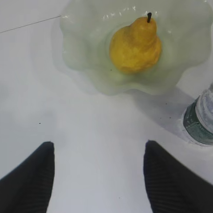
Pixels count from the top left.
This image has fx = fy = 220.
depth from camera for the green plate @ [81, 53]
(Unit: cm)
33.9 centimetres.
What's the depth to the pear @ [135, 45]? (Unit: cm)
28.7 centimetres.
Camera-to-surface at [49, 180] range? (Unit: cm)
10.8 centimetres.
